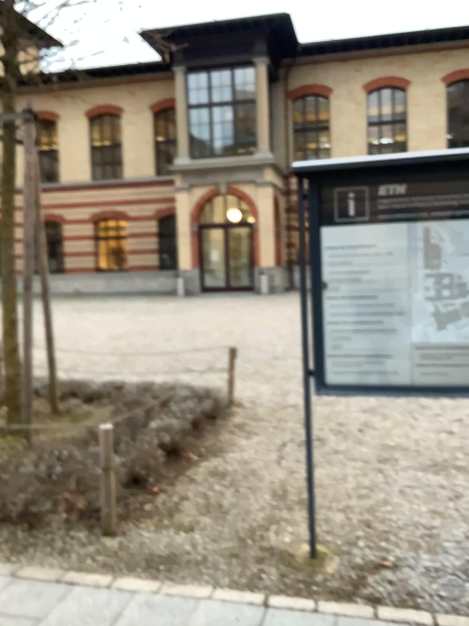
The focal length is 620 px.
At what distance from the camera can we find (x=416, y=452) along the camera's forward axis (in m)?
4.75

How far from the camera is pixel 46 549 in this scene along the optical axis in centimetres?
326

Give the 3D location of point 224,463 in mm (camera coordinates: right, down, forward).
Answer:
(-74, 1083, 4514)

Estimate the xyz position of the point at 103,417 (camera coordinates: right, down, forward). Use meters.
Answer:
(-0.99, 0.79, 4.73)

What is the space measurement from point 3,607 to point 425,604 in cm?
182

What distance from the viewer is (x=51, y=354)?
4.61 meters

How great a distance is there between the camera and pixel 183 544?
335cm

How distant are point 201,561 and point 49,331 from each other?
208cm

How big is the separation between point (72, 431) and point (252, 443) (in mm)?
1384

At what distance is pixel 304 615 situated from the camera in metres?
2.65

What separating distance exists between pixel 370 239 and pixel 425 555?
162 cm

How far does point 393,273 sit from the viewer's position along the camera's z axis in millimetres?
3021

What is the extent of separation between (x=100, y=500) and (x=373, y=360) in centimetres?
183

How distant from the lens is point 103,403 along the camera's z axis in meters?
5.01

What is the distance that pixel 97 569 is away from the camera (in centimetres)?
305

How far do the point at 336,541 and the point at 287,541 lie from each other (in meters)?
0.26

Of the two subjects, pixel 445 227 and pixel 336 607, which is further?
pixel 445 227

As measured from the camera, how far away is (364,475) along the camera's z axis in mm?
4283

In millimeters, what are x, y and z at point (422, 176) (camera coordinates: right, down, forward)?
(895, -651, 2928)
